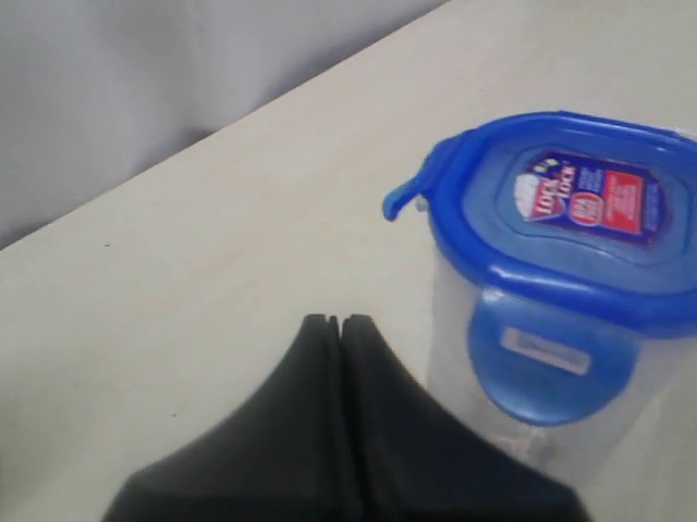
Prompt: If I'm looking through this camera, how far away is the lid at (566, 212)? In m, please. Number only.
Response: 0.137

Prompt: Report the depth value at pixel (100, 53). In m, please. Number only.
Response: 0.399

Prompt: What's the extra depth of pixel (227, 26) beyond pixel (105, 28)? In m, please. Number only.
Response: 0.086

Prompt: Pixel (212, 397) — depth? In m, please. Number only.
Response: 0.291

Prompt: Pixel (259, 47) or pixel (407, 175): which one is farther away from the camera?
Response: pixel (259, 47)

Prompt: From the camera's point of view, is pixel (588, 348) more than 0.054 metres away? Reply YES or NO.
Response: YES.

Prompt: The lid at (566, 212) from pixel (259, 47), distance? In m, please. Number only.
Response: 0.445

